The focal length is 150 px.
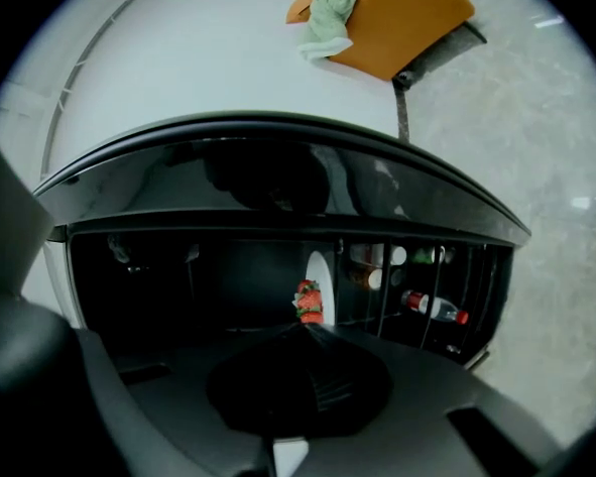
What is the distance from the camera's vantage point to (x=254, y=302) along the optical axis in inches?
15.53

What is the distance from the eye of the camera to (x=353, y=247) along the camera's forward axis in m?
0.404

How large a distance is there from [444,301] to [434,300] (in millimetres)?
203

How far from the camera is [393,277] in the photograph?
35.3cm

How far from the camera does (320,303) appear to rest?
190 millimetres

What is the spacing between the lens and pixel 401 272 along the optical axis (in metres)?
0.360

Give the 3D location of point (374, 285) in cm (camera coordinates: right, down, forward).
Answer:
(18.6, 11.5, 33.4)

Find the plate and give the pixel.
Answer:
(320, 273)

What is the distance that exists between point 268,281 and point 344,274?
0.215 metres

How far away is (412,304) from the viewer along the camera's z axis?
1.281 feet

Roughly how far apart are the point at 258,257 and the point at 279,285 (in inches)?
3.72

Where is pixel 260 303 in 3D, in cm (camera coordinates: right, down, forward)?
(-10.4, 17.7, 39.6)

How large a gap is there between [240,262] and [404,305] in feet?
1.781

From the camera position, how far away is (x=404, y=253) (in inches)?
11.02

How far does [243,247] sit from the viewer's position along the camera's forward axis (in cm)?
39.1
